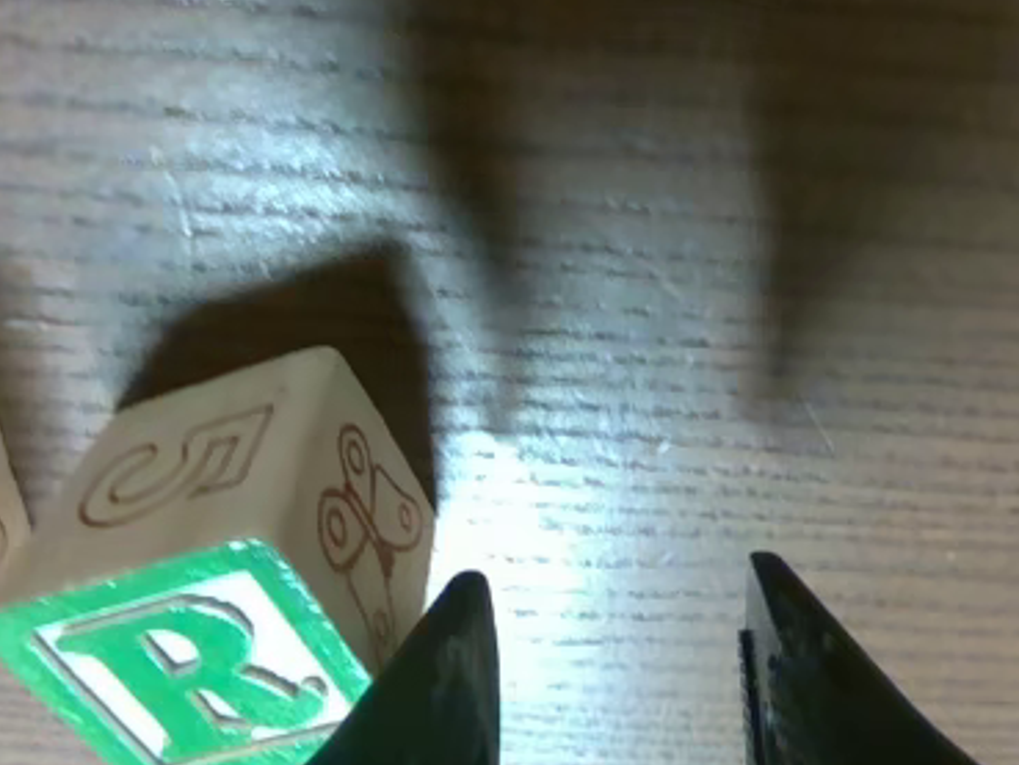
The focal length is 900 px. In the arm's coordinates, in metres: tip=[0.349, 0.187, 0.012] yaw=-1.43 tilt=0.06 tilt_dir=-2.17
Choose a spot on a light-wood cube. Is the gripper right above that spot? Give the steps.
Light-wood cube: pixel (202, 617)
Spot straight below the gripper: (588, 507)
Error right in the picture ≈ -0.037 m
Error up in the picture ≈ 0.010 m, after correcting for the viewing angle (in raw pixels, the point is below the landing spot)
Picture right, in the arm's axes = (cos(yaw), sin(yaw)) = (cos(-1.43), sin(-1.43)) = (0.140, -0.990)
Picture up, in the arm's axes = (-sin(yaw), cos(yaw)) = (0.990, 0.140)
Move = error right × picture right + error up × picture up = -0.037 × (0.140, -0.990) + 0.010 × (0.990, 0.140) = (0.005, 0.038) m
Goal = tip + move = (0.349, 0.187) + (0.005, 0.038) = (0.354, 0.225) m
Distance to move = √(0.005² + 0.038²) = 0.038 m
Lined up (within 0.02 m)? 0.038 ≥ 0.02, so no
